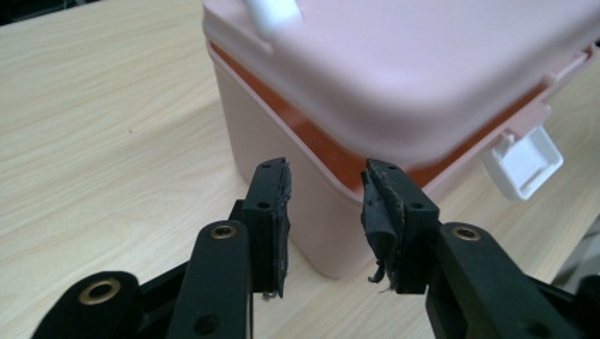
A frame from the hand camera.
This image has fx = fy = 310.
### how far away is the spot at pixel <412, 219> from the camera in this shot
Roughly 7.4 centimetres.

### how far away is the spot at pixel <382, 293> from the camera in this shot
Roughly 22.8 centimetres.

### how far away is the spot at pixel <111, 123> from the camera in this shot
Roughly 30.6 centimetres.

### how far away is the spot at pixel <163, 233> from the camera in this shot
Roughly 24.4 centimetres.

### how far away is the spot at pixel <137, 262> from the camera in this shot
Roughly 23.0 centimetres.

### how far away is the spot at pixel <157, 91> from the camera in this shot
Roughly 33.6 centimetres.

